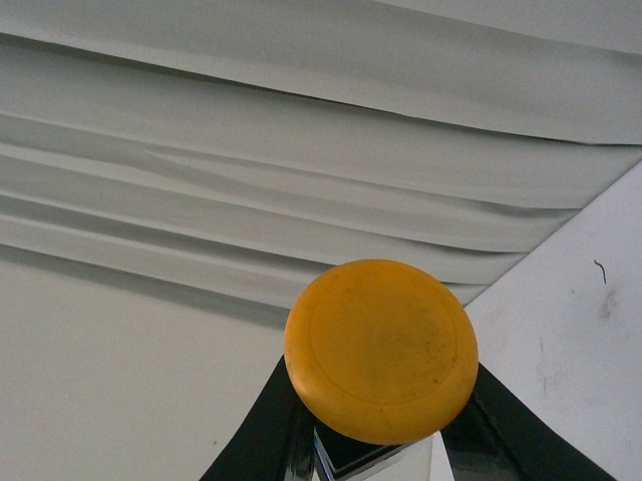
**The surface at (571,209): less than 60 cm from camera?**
Yes.

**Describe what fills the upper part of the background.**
Pale grey, fabric-like folds

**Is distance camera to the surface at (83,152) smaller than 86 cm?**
Yes.

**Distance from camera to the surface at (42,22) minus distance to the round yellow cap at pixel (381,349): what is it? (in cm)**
Roughly 24.5 cm.

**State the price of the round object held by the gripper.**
Can't tell from the photo

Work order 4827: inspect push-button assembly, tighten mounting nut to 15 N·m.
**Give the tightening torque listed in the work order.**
15 N·m

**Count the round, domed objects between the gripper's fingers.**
There is one round, domed object between the fingers.

